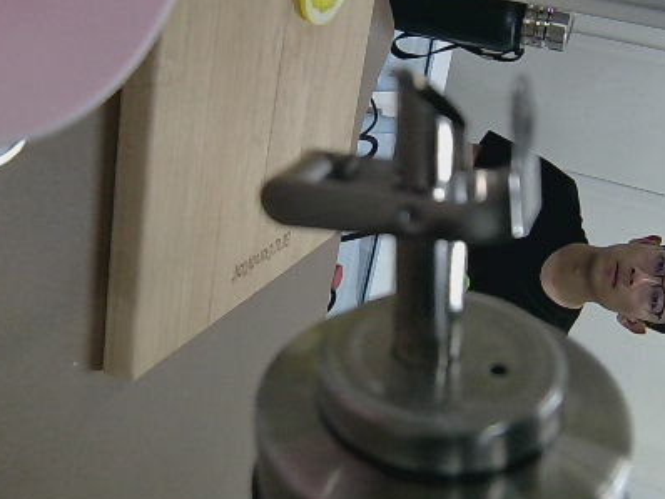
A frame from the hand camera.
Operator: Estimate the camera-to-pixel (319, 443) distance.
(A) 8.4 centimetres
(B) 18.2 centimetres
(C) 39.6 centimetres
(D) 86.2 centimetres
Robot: B
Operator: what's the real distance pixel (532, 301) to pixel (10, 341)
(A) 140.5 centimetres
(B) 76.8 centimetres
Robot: A
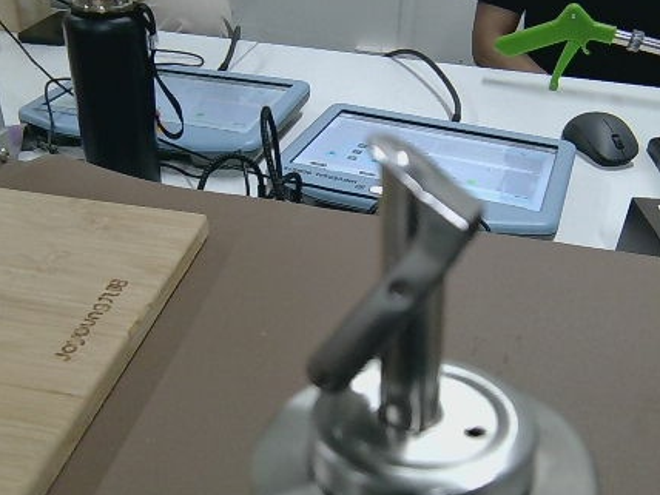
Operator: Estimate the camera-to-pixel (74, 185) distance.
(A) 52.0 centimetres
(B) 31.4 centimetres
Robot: A
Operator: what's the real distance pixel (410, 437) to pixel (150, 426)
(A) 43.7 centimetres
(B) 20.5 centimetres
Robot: B
